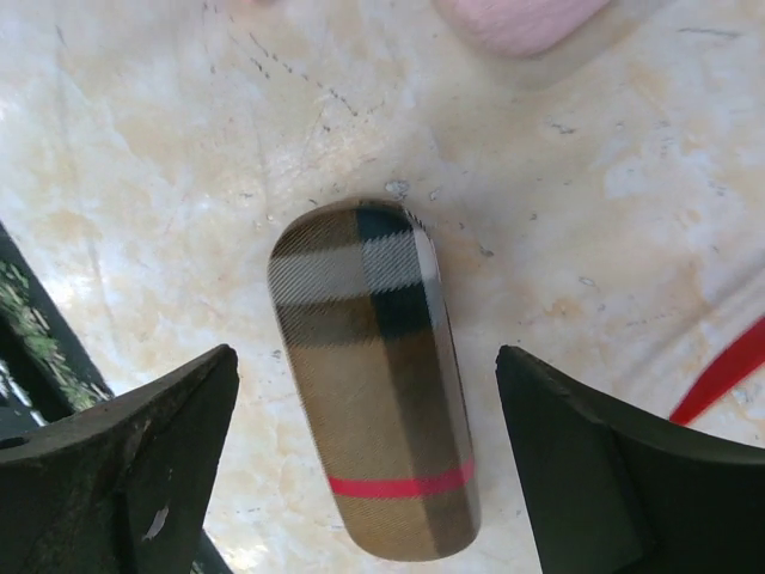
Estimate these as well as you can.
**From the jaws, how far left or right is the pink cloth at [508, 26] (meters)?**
right: 0.042

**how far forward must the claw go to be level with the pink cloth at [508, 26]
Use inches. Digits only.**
2.8

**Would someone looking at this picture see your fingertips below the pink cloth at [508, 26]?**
yes

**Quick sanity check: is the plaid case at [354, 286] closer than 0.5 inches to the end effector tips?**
no

